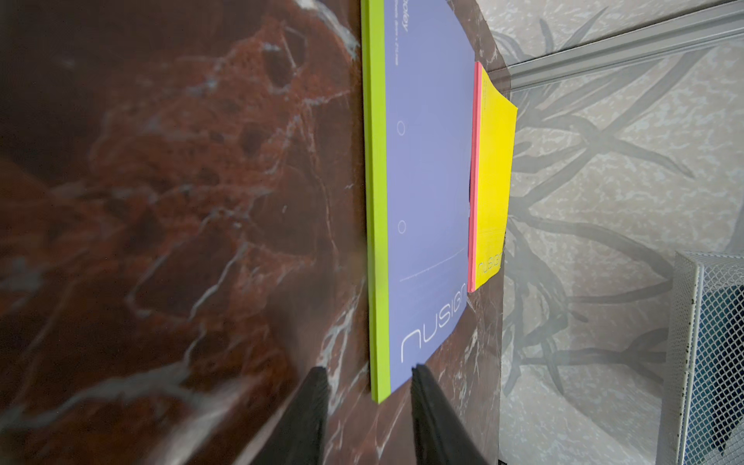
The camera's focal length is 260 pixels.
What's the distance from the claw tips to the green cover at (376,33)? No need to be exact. 14 cm from the fingertips.
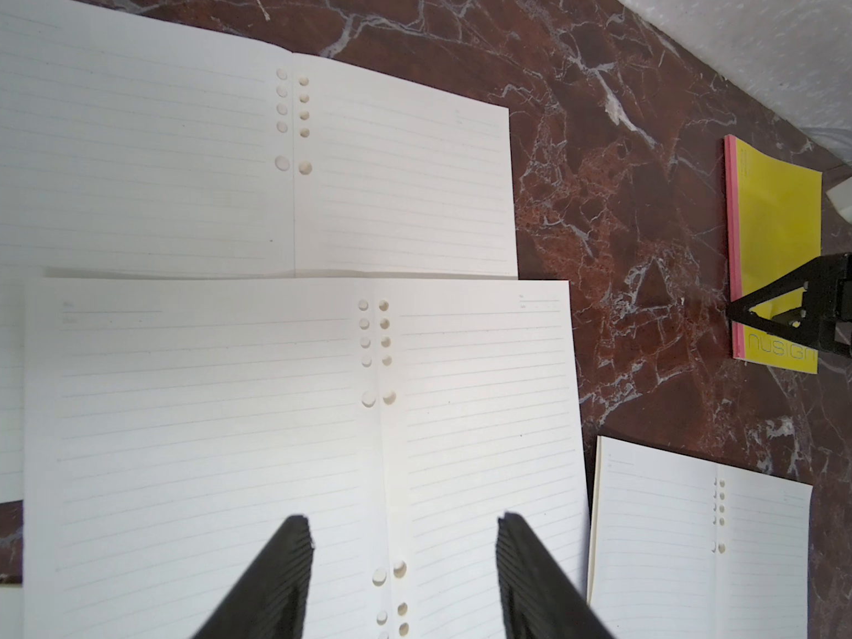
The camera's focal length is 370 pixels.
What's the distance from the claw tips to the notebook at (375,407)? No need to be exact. 12 cm from the fingertips.
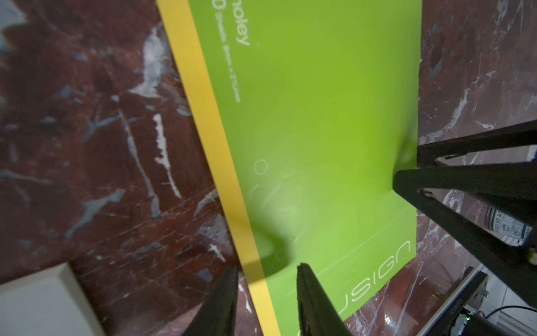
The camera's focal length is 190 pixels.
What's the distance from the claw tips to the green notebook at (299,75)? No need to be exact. 9 cm from the fingertips.
